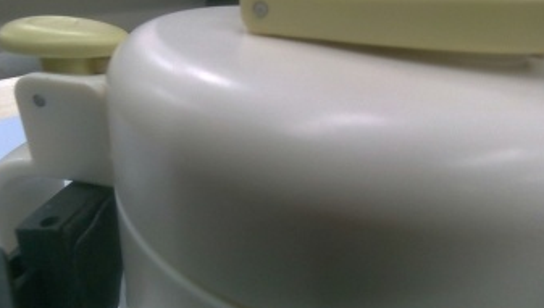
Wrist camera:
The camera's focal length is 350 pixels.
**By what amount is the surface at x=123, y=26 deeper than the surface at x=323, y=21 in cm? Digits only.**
128.8

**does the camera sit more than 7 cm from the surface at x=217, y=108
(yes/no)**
no

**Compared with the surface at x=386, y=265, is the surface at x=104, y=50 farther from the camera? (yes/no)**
yes

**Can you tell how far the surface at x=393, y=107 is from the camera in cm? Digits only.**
4.7

